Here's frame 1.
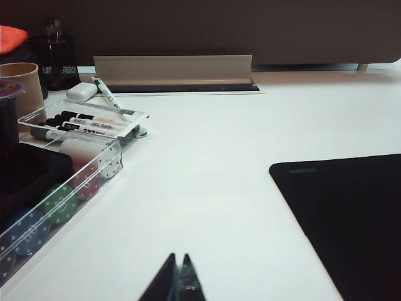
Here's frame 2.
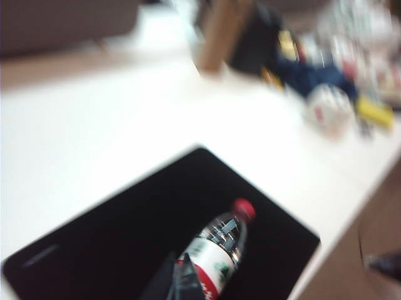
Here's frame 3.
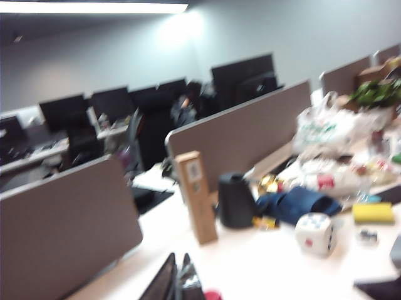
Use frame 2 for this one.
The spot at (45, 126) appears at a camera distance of 50.1 centimetres.
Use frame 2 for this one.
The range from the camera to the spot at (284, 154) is 61.8 centimetres.
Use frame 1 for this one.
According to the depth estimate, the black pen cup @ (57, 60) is 59.4 centimetres from the camera.
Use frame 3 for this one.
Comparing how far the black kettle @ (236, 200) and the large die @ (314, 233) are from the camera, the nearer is the large die.
